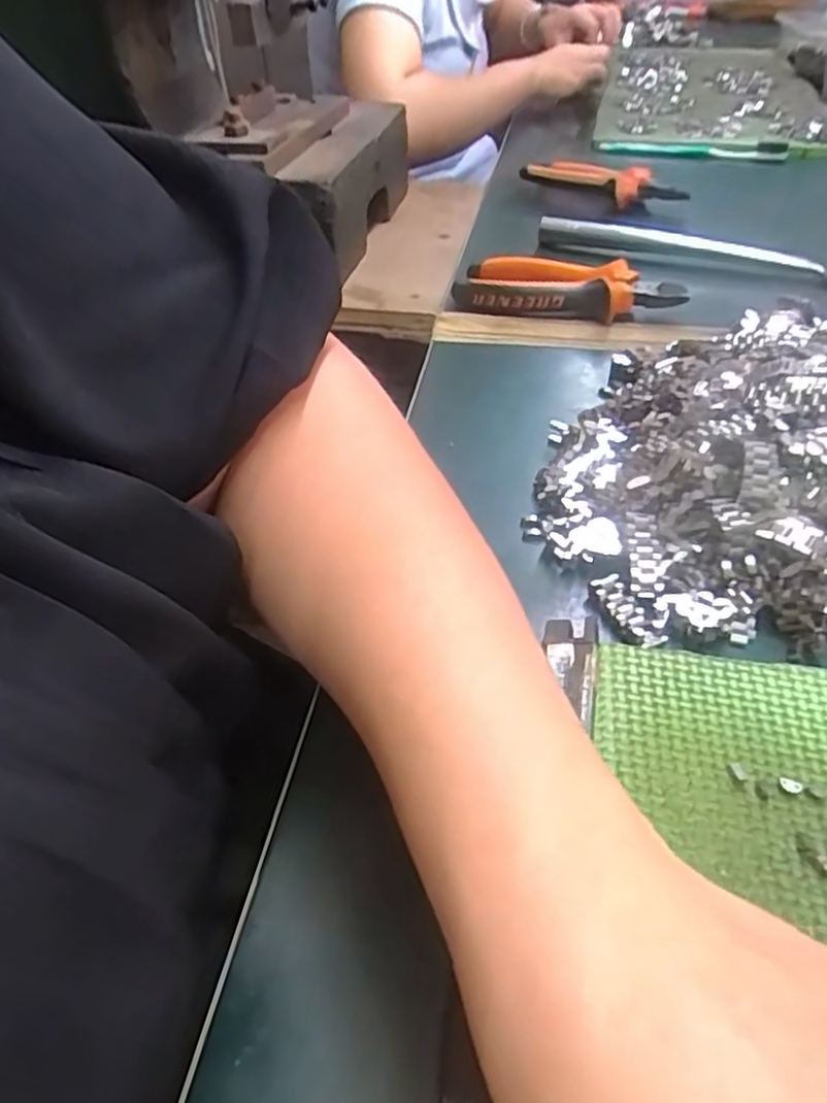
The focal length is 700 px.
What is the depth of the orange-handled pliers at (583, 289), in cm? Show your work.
Edges: (452, 286), (687, 294)
Real span across the view ≈ 16.0 cm
Span in the image = √((687 - 452)² + (294 - 286)²) = 235 px
Depth = focal length × real span / span in the image = 700 × 16.0 / 235 = 47.7 cm
